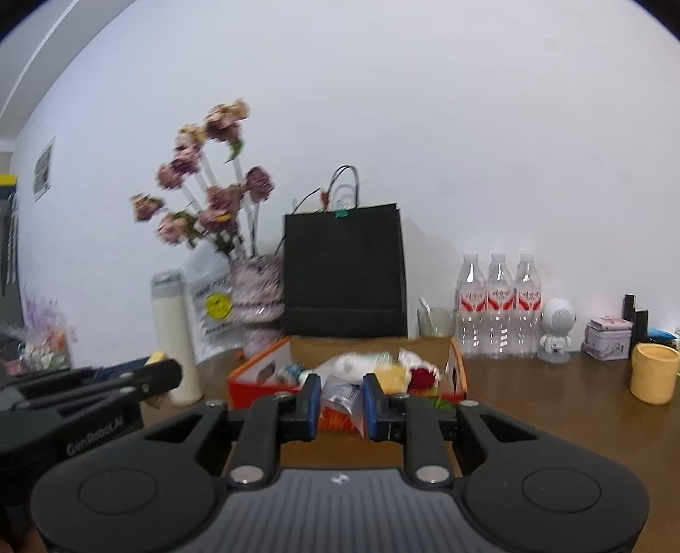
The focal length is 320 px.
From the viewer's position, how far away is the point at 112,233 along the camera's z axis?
3.178 feet

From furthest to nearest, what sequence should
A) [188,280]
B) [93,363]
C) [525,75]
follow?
[93,363], [188,280], [525,75]

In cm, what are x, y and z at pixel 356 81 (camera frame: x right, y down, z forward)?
(3.6, -54.8, 62.9)

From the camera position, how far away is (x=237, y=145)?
49.2 centimetres

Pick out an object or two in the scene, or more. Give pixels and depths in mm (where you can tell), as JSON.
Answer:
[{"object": "red box", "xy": [272, 385]}, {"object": "black paper bag", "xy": [344, 272], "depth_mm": 626}, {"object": "brown table", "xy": [553, 409], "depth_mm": 387}, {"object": "yellow cup", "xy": [653, 379]}, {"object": "clear crinkled plastic packet", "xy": [342, 394]}, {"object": "tin", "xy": [608, 338], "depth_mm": 504}]

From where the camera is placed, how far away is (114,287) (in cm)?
101.6

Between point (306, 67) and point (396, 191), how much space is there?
0.425 meters

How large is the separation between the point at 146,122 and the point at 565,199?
129.7 centimetres

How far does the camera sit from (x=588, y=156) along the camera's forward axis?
0.503 m

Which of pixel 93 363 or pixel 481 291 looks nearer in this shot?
pixel 481 291

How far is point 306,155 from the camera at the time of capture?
70.5cm

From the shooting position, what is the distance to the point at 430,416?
0.083 meters

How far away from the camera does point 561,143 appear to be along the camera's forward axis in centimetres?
52.1

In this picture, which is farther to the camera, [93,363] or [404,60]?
[93,363]

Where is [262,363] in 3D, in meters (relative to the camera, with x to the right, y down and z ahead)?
(-0.137, 0.099, 0.532)

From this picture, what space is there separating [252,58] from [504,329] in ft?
3.219

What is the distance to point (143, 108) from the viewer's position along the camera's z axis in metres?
0.821

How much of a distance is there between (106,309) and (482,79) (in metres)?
1.515
